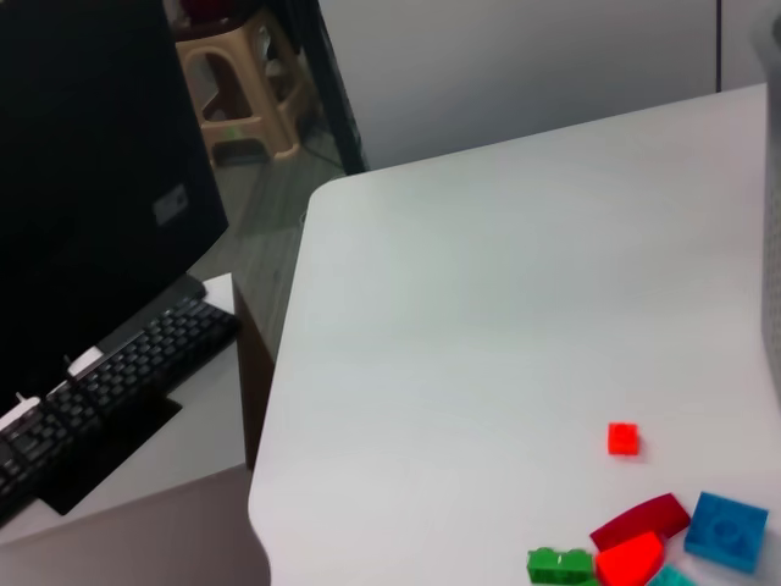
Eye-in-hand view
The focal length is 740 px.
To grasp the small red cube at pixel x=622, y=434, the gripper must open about 1.6 cm.
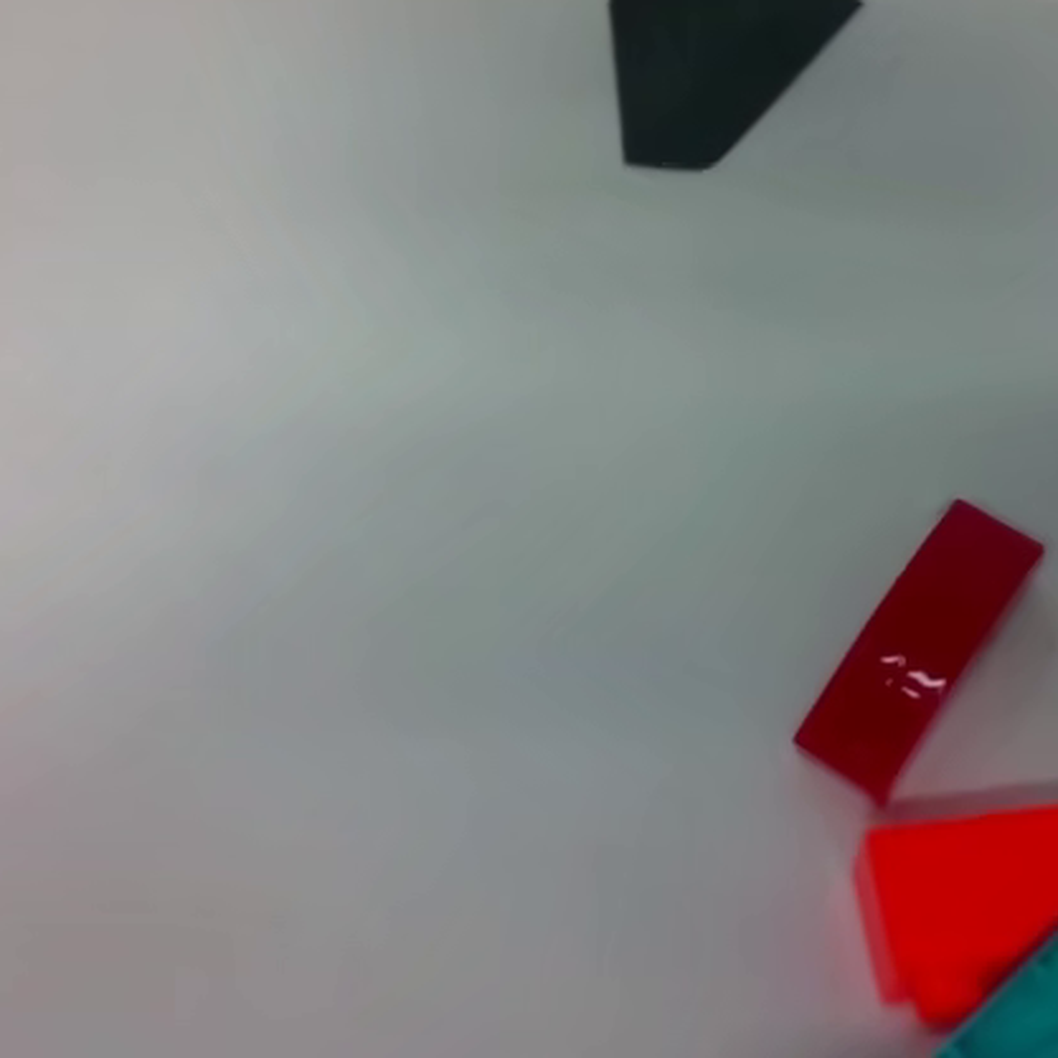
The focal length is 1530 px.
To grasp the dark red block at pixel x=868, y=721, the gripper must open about 1.5 cm.
